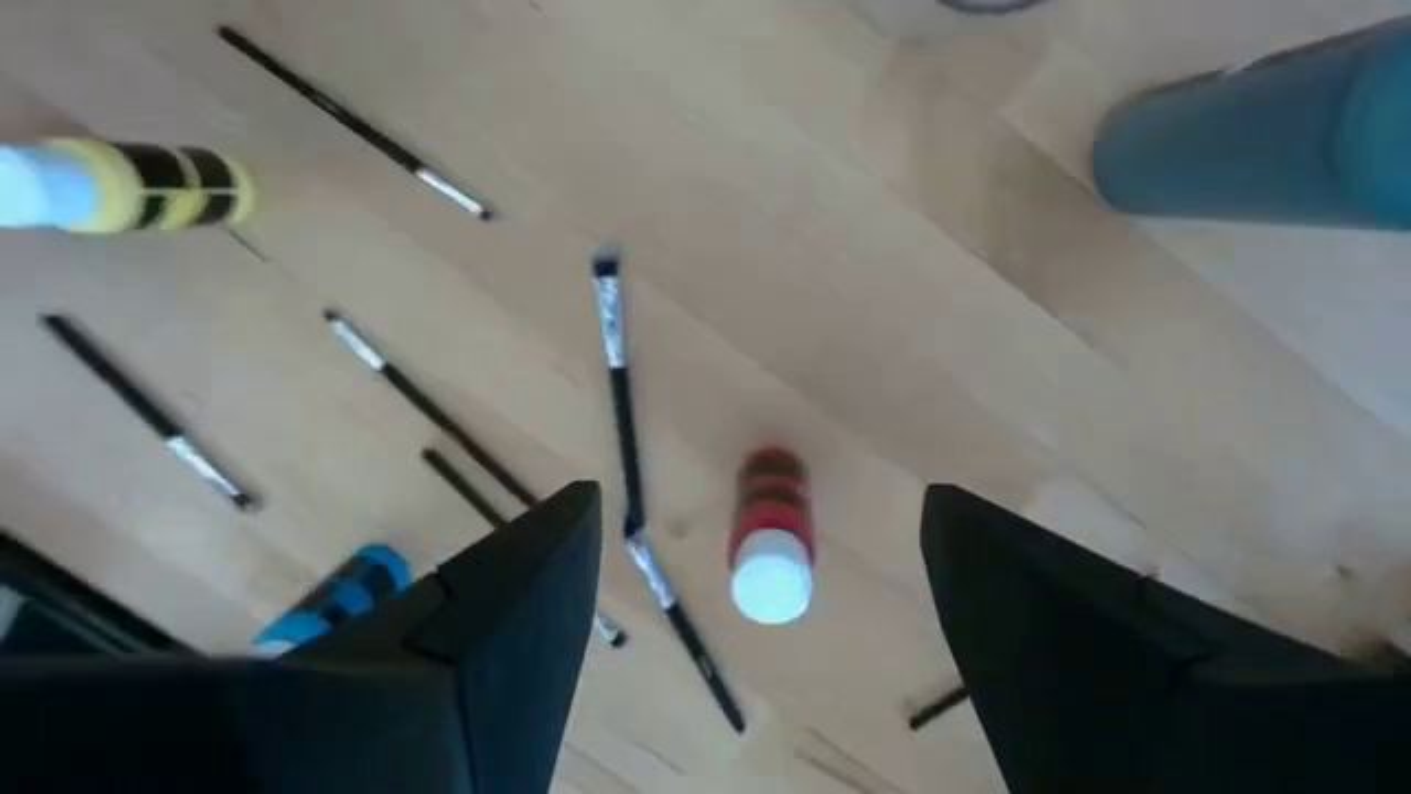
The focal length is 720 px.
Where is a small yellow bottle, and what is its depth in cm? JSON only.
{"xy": [84, 186], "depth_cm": 24.8}
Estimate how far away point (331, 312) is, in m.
0.338
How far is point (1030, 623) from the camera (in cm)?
7.8
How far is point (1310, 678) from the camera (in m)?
0.053
